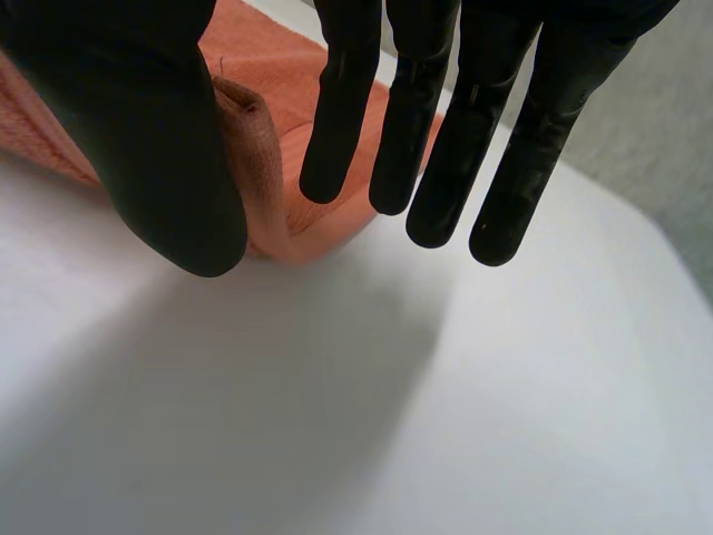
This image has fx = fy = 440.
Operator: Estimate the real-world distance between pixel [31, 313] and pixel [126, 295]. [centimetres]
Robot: 2.4
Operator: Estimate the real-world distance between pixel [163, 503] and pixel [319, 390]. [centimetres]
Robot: 5.5
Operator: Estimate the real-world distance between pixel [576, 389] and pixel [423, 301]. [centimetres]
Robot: 8.6
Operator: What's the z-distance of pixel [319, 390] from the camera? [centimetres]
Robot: 14.2
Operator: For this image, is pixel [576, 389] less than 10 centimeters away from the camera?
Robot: no
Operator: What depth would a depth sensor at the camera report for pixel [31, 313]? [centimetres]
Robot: 11.7
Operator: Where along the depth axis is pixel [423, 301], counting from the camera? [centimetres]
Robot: 20.4
